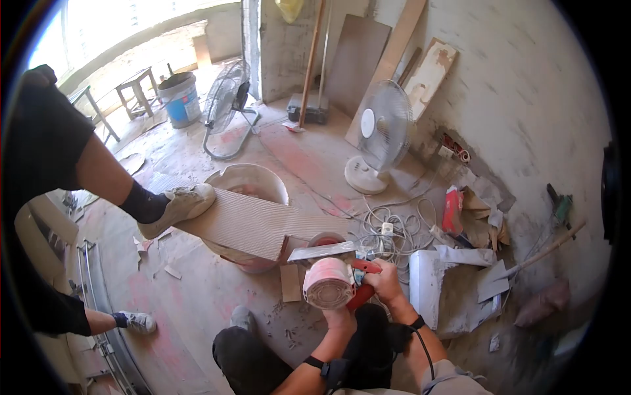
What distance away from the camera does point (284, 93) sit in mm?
1450

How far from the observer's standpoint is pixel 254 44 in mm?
1054

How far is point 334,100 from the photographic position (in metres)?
1.386

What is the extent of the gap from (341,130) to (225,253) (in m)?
1.092

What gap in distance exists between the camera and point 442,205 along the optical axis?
3.346ft

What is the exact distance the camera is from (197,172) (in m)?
1.022

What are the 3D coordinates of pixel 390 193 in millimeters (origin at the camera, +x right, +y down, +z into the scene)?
(454, -1, 1064)

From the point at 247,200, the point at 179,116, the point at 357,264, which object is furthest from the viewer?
the point at 179,116

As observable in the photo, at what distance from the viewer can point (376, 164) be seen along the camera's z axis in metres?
0.996

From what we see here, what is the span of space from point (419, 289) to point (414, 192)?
614 mm

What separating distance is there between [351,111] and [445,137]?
712 millimetres

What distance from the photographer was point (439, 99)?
2.839 feet

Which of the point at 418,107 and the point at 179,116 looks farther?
the point at 179,116

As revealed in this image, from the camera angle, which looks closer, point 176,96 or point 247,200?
point 247,200

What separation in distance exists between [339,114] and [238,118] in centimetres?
71.8

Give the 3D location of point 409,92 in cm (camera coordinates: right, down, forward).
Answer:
(55.4, -55.2, 90.9)

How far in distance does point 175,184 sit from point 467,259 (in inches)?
50.27

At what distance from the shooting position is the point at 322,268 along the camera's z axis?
0.363 metres

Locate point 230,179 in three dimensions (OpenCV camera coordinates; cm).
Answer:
(-27.1, -5.0, 66.8)

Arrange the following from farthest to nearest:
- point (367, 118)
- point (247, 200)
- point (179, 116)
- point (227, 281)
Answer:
point (179, 116) → point (367, 118) → point (227, 281) → point (247, 200)

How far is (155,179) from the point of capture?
0.563 m

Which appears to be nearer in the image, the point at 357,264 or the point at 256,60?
the point at 357,264

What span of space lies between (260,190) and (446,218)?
100.2cm
